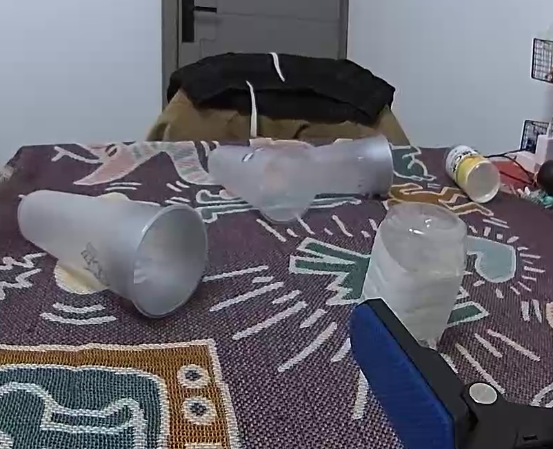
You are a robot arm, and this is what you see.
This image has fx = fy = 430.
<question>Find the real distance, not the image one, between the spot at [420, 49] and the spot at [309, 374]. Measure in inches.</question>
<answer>The 3D distance between the spot at [420, 49] and the spot at [309, 374] comes to 57.8 in.</answer>
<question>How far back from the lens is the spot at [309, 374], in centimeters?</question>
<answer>In camera coordinates, the spot at [309, 374] has a depth of 27.5 cm.</answer>
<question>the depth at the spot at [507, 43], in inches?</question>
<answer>From the lens, the spot at [507, 43] is about 40.5 in away.</answer>
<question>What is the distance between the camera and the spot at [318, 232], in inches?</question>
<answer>From the viewpoint of this photo, the spot at [318, 232] is 18.6 in away.</answer>
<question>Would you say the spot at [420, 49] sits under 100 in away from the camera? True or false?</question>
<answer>True.</answer>
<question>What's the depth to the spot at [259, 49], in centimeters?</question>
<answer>From the lens, the spot at [259, 49] is about 180.3 cm away.</answer>
